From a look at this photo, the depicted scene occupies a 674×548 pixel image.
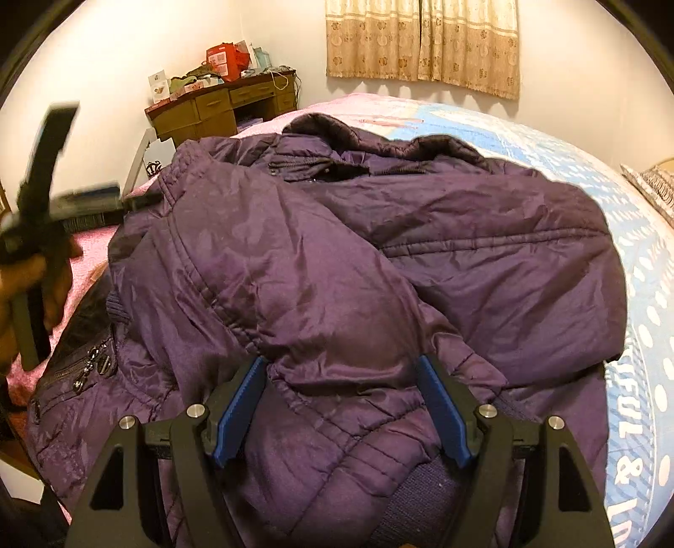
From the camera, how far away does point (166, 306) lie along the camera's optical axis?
0.376 feet

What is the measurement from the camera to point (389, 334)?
0.348 ft

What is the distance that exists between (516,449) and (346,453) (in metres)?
0.057

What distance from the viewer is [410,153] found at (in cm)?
25.5

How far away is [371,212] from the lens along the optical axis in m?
0.149

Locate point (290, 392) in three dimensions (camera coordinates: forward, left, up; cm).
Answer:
(10.0, 2.0, -4.2)

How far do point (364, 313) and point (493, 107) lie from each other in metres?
2.028

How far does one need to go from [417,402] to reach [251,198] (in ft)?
0.467

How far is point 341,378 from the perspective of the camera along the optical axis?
0.096 m

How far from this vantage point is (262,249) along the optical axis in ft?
0.406

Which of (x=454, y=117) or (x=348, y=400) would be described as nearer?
(x=348, y=400)

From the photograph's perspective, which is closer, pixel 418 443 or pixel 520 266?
pixel 418 443

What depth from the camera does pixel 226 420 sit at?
0.067 metres

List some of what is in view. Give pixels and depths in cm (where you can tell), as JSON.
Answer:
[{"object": "wooden dresser", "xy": [219, 110], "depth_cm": 114.1}, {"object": "purple jacket", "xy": [337, 261], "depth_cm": 12.0}, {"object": "zipped pocket", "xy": [80, 371]}]

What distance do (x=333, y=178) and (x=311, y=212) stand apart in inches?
4.51

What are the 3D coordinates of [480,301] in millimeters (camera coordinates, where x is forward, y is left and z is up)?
(116, -71, -5)

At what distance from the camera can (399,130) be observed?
17.44 inches
